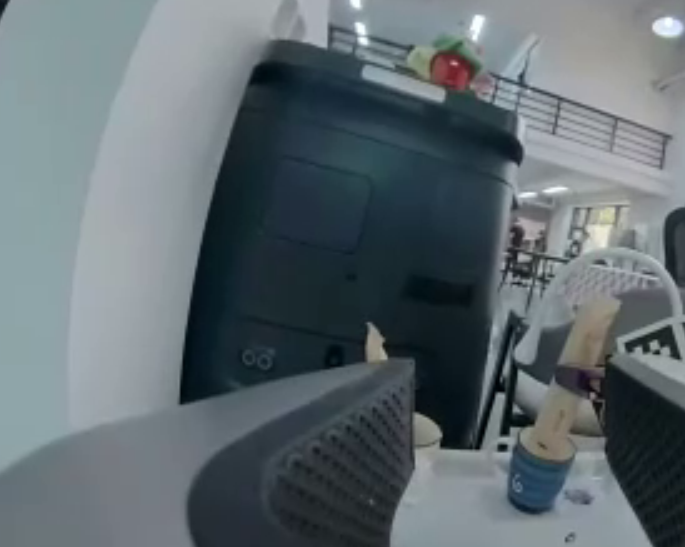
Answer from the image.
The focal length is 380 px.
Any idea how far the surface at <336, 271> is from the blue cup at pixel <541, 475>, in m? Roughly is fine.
0.40 meters
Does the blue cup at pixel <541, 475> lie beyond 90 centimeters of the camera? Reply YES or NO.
NO
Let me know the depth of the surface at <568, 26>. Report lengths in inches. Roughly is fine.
176 inches
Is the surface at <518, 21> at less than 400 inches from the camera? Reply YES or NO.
YES
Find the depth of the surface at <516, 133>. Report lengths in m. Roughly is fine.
0.55 meters
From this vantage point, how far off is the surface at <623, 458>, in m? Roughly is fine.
0.08 meters
